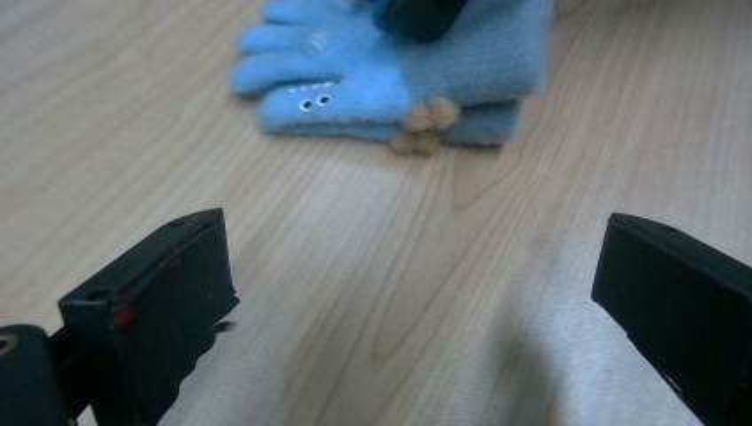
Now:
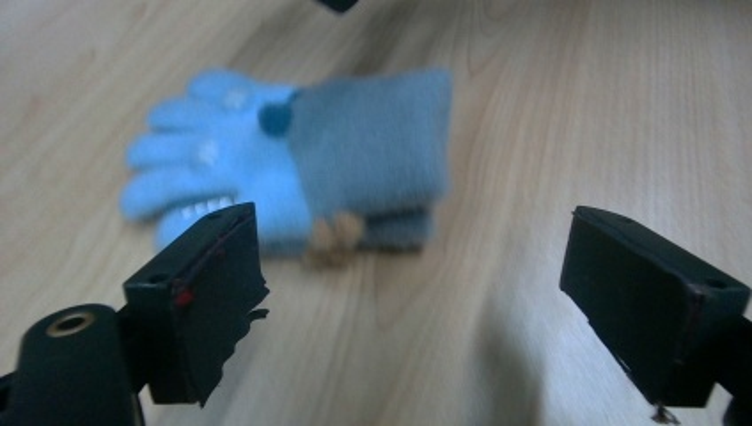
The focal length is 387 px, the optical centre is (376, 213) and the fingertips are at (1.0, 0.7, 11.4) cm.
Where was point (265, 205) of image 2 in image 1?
[367, 87]
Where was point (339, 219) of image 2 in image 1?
[437, 103]
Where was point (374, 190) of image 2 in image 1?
[475, 79]
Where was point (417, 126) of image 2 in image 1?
[527, 21]
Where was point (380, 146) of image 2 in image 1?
[488, 38]
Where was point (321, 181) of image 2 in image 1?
[426, 68]
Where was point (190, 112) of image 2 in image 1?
[305, 5]
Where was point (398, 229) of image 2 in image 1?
[486, 122]
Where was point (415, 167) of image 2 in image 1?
[519, 59]
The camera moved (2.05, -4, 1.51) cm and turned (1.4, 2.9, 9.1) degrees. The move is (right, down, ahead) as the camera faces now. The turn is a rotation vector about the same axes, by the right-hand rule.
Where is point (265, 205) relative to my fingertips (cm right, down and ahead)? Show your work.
In image 1: (367, 87)
Lens distortion: small
Corrected for the turn = (367, 87) rotated by (-1.4, -2.9, -9.1) degrees = (329, 101)
Disparity in y = 101 - 205 = -104 px
Pixels from centre = 101 - 213 = -112 px
Depth = (focal length × move down - pixels from centre × move ahead) / disparity = (387 × (-4) - (-112) × 1.51) / (-104) = (-1548 - (-169.12)) / (-104) = -1378.88 / (-104) = 13.3 cm
Right of the camera = (x - centre x) × depth / focal length = (265 - 376) × 13.3 / 387 = -3.8 cm
Down from the camera = (y - centre y) × depth / focal length = (205 - 213) × 13.3 / 387 = -0.3 cm
From the fingertips = (right, down, depth) - fingertips = (-3.8, -0.3, 13.3) - (1.0, 0.7, 11.4) = (-4.8, -1.0, 1.9) cm
If I closed now, would that point be between the fingertips? no
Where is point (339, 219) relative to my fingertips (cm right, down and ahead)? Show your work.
In image 1: (437, 103)
Lens distortion: small
Corrected for the turn = (437, 103) rotated by (-1.4, -2.9, -9.1) degrees = (400, 107)
Disparity in y = 107 - 219 = -112 px
Pixels from centre = 107 - 213 = -106 px
Depth = (focal length × move down - pixels from centre × move ahead) / disparity = (387 × (-4) - (-106) × 1.51) / (-112) = (-1548 - (-160.06)) / (-112) = -1387.94 / (-112) = 12.4 cm
Right of the camera = (x - centre x) × depth / focal length = (339 - 376) × 12.4 / 387 = -1.2 cm
Down from the camera = (y - centre y) × depth / focal length = (219 - 213) × 12.4 / 387 = 0.2 cm
From the fingertips = (right, down, depth) - fingertips = (-1.2, 0.2, 12.4) - (1.0, 0.7, 11.4) = (-2.2, -0.5, 1.0) cm
If I closed now, would that point be between the fingertips? maybe
